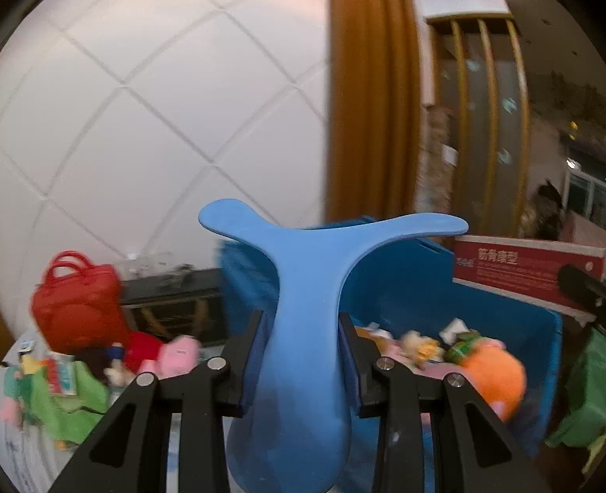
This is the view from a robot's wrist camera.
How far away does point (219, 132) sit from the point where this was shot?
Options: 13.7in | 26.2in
26.2in
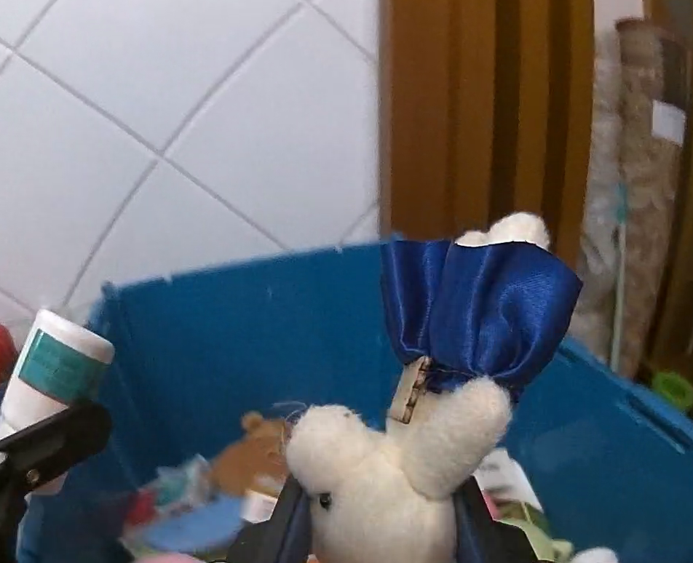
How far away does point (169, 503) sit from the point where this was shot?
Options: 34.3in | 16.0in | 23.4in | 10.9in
10.9in
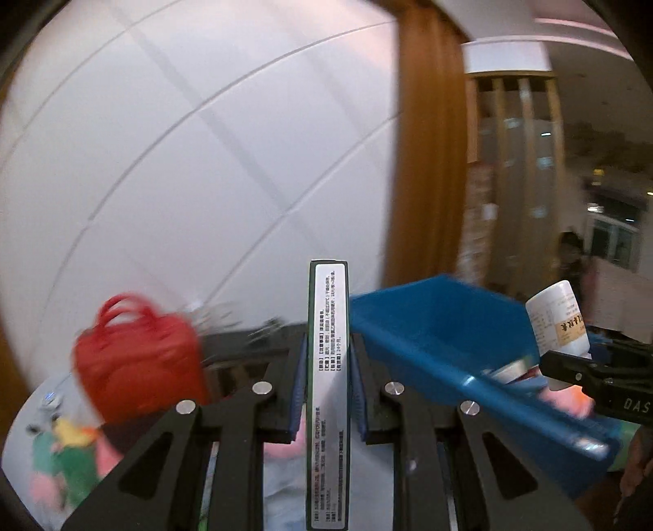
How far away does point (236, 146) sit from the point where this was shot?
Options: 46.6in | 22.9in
22.9in
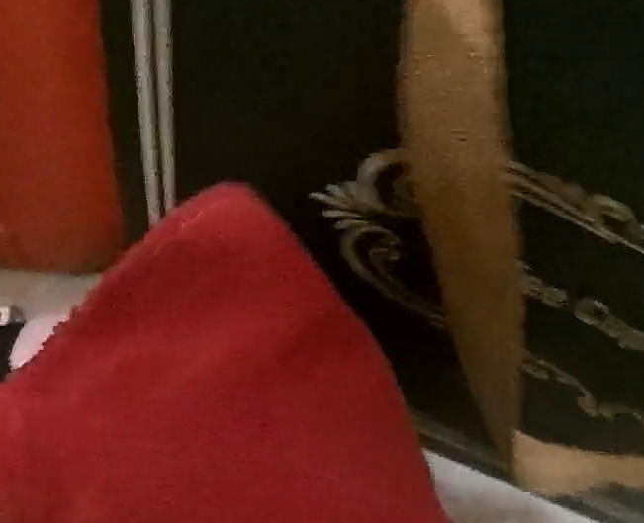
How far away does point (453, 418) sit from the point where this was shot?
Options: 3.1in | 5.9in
5.9in
